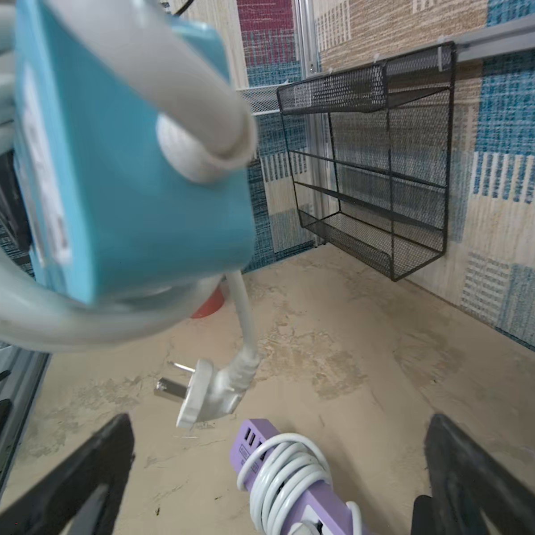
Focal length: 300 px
Relative to the jaws, the side-to-side position of the purple power strip at (x=319, y=506) is 3 centimeters to the right.
In the tool frame, the purple power strip at (x=319, y=506)'s up/down displacement from the approach line is 19 centimeters down.
Along the tool axis, the purple power strip at (x=319, y=506) sits beyond the tool tip by 8 centimeters.
